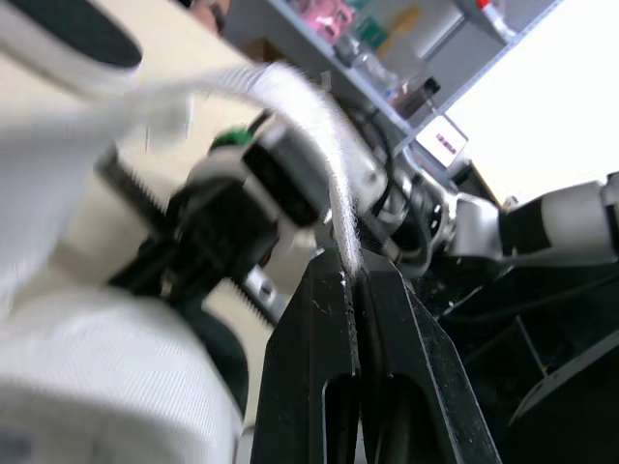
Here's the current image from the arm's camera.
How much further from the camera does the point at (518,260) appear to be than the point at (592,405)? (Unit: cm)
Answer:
8.1
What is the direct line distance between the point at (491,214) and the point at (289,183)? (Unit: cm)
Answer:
23.9
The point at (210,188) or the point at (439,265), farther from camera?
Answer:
point at (439,265)
